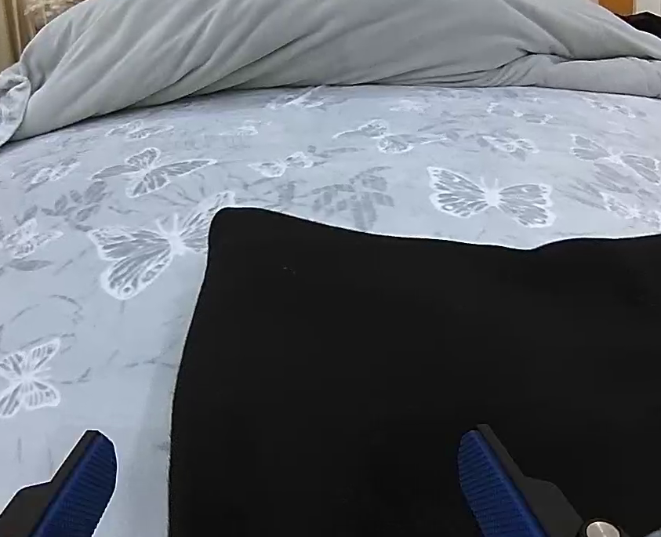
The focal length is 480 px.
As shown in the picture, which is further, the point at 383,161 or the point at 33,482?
the point at 383,161

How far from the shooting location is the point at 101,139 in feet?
2.244

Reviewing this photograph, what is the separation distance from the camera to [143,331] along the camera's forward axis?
0.986 feet

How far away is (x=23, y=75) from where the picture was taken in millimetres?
745

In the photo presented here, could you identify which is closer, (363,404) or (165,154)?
(363,404)

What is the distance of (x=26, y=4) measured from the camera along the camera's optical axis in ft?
5.423

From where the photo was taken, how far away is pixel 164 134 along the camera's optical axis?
26.53 inches

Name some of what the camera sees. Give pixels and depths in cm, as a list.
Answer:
- pants (444, 400): 20.4 cm

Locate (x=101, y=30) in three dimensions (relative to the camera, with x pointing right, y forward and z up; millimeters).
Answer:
(-398, 729, 437)

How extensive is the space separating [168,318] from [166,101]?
0.642 m

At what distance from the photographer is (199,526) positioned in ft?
0.498

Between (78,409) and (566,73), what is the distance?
103.6 cm

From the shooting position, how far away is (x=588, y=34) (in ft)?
2.956

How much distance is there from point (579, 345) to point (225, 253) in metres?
0.208

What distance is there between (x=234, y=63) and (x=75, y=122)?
31.9 cm

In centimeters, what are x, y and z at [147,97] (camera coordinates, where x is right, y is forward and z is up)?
(-31.8, 78.6, 31.0)

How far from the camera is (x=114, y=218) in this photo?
1.454 feet

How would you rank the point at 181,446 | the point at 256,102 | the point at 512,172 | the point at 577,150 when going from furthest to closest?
the point at 256,102 > the point at 577,150 > the point at 512,172 > the point at 181,446
